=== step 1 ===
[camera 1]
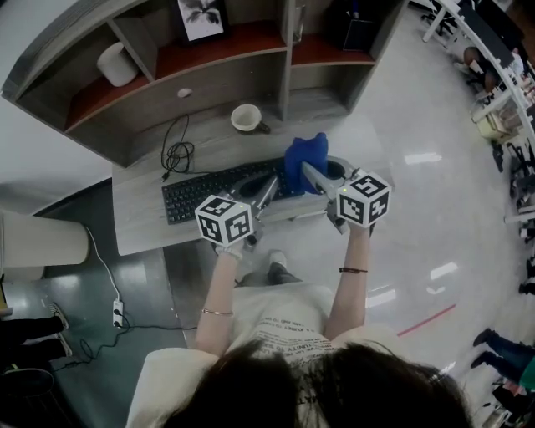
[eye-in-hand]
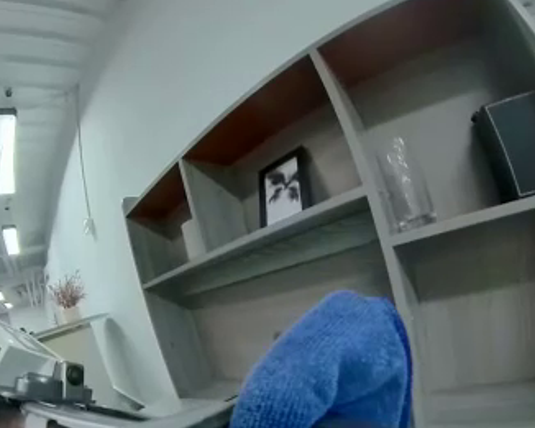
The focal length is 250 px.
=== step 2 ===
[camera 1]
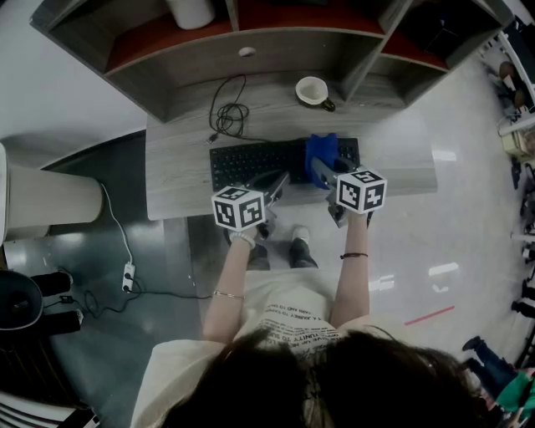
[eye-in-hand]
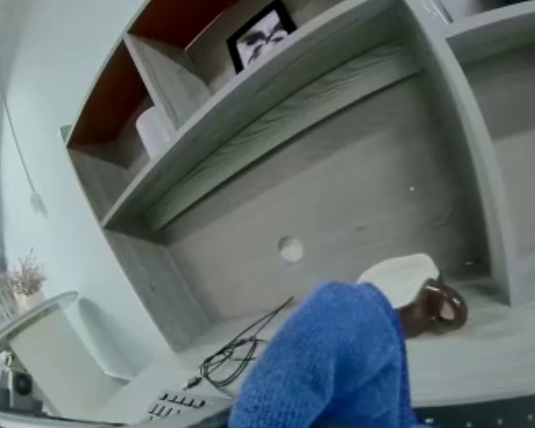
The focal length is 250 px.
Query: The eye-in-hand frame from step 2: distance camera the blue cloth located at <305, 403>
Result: 6.5 cm
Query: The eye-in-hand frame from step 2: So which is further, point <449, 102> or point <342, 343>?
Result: point <449, 102>
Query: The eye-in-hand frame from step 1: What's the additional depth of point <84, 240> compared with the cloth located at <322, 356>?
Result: 154.1 cm
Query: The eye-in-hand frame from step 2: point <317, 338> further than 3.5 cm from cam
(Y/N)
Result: Y
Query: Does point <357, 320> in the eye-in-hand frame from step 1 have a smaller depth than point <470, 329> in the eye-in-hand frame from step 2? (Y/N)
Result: Y
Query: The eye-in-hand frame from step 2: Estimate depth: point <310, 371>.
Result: 7.3 cm
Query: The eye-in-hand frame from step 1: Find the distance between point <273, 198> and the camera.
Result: 49.3 cm
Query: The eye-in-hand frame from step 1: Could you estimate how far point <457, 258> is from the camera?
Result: 32.4 cm
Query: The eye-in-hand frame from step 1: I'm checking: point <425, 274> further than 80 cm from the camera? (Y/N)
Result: N
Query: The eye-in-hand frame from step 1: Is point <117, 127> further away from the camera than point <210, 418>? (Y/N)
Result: Y
